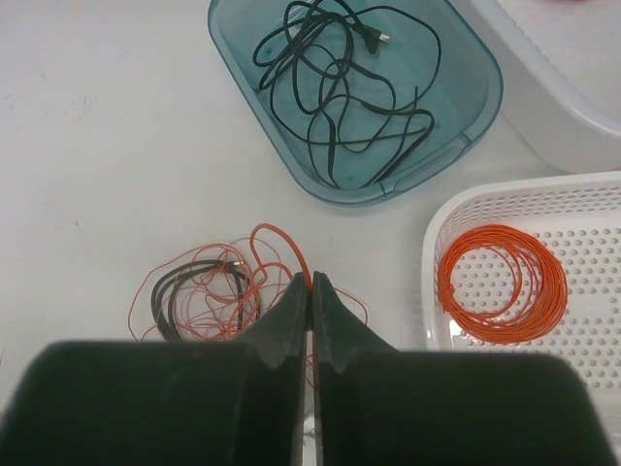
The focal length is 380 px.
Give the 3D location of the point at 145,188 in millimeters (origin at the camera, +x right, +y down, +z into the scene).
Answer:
(-243, -71, 549)

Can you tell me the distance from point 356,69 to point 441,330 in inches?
13.29

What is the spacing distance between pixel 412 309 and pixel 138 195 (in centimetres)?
41.2

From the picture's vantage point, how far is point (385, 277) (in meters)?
0.456

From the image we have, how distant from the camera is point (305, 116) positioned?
51.4 cm

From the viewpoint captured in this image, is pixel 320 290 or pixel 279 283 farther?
pixel 279 283

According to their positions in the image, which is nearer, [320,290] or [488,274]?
[320,290]

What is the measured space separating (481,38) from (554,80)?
11.8cm

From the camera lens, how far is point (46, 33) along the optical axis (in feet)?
2.158

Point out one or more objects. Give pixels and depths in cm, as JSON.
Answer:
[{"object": "orange coil", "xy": [503, 282], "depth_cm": 42.6}]

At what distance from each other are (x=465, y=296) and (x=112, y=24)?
27.33 inches

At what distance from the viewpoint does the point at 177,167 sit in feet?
1.789

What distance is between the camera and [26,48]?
0.660 m

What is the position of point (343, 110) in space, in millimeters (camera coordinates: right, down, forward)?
(42, -172, 508)

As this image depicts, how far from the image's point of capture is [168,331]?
49.3cm

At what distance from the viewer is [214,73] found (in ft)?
1.858

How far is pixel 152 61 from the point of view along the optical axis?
596 mm
